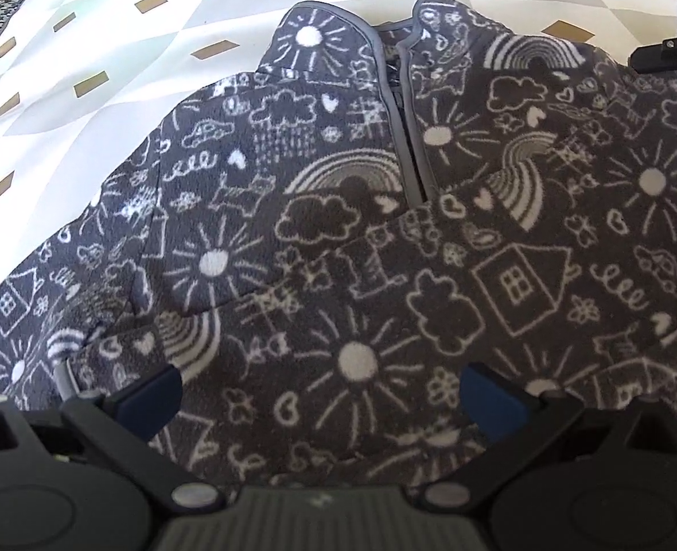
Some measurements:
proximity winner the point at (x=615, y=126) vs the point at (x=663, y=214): the point at (x=663, y=214)
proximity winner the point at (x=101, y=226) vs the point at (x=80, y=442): the point at (x=80, y=442)
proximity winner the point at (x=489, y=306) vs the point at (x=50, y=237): the point at (x=489, y=306)
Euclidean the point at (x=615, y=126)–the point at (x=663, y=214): 0.066 m
